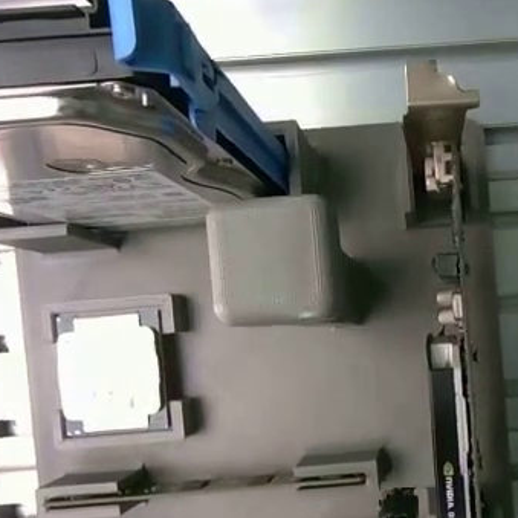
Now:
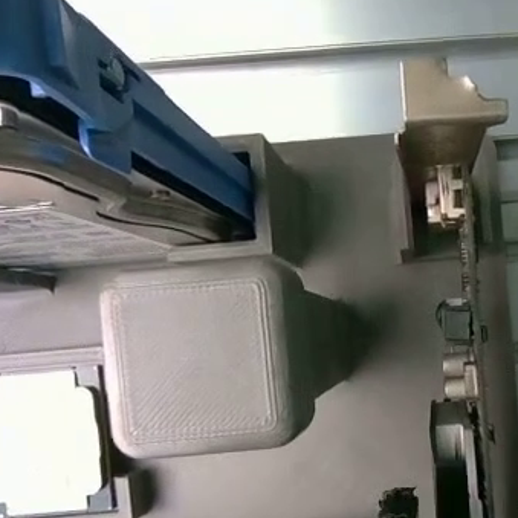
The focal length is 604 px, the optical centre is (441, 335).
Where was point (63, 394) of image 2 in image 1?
[129, 332]
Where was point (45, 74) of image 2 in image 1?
[180, 71]
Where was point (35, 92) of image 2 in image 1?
[173, 83]
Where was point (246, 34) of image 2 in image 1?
[279, 40]
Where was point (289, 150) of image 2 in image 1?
[314, 135]
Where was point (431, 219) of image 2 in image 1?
[429, 187]
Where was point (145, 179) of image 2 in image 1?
[219, 149]
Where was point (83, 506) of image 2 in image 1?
[144, 424]
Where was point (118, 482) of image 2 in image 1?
[173, 404]
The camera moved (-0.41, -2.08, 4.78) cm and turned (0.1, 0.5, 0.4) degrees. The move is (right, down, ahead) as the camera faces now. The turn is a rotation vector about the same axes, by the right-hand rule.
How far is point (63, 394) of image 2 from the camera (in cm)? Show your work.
Match in image 1: (129, 332)
Lens distortion: too large to triangulate
Depth ≈ 21.0 cm
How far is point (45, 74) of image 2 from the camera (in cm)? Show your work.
Match in image 1: (180, 71)
Lens distortion: too large to triangulate
Depth ≈ 8.1 cm
